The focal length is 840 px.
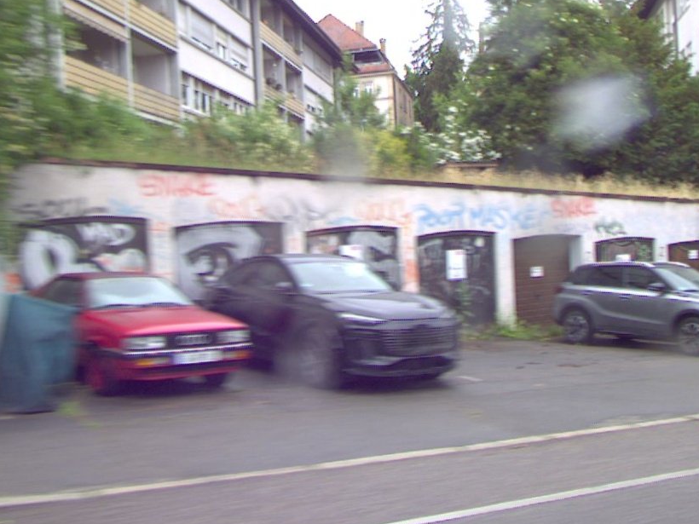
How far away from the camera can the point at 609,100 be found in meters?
25.1

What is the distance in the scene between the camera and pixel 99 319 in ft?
30.7

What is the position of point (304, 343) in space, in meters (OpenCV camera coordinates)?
(-0.58, 1.00, 10.59)

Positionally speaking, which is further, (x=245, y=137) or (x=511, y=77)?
(x=511, y=77)

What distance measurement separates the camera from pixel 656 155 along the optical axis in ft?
91.3

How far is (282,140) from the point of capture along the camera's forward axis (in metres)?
21.5

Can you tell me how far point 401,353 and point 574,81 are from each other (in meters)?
17.6

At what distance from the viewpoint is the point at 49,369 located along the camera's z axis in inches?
334

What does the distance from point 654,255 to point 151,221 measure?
12.8 m

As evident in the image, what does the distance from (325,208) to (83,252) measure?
15.0 feet

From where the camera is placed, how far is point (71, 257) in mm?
12948

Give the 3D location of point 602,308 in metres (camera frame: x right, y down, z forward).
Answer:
(4.79, 0.86, 16.41)

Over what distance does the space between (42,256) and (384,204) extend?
21.5 ft

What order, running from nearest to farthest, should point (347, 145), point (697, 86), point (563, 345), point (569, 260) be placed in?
point (563, 345) → point (569, 260) → point (347, 145) → point (697, 86)

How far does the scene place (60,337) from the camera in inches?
336

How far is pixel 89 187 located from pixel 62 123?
3.72 meters

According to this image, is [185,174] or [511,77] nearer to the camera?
[185,174]

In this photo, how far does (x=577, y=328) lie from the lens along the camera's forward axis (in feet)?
55.9

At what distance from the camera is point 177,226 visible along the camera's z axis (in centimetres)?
1395

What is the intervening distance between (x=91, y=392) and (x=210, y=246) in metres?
5.39

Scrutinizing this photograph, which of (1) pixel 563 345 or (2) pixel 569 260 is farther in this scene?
(2) pixel 569 260

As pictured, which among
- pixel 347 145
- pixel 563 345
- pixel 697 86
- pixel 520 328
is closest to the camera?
pixel 563 345

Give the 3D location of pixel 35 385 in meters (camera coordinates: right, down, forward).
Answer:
(-3.17, 1.20, 8.25)
